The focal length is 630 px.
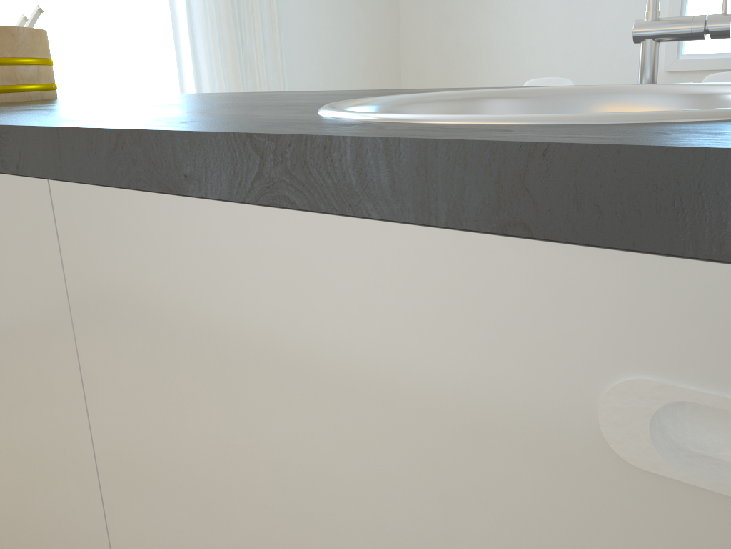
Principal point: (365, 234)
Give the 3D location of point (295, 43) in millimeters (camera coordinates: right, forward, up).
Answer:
(-428, 3887, 1171)

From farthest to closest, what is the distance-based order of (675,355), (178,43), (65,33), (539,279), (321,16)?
1. (321,16)
2. (178,43)
3. (65,33)
4. (539,279)
5. (675,355)

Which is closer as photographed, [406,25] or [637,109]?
[637,109]

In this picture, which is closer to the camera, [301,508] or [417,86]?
[301,508]

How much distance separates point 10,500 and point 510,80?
4159 mm

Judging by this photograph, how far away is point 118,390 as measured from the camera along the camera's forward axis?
19.6 inches

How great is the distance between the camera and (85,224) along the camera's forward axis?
1.54 ft

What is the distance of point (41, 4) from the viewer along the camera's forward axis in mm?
2719

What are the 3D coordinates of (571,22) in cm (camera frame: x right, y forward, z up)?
(132, 405, 136)

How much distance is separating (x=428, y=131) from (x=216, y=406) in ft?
0.79

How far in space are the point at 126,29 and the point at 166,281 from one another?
3000 mm

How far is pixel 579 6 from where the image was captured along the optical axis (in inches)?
157

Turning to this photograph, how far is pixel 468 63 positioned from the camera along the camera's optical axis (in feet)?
14.8

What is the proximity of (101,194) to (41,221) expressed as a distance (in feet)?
0.32

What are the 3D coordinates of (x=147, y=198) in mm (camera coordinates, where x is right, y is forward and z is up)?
(-144, 417, 24)

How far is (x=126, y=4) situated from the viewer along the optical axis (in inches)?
120

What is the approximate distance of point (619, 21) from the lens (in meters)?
3.88

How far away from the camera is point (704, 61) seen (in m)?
3.62

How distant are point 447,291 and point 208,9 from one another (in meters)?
3.25

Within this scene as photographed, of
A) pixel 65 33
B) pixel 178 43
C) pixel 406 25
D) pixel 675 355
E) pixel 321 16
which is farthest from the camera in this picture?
pixel 406 25

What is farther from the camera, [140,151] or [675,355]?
[140,151]

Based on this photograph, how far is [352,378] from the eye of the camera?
35 cm

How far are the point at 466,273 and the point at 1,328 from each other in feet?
1.67
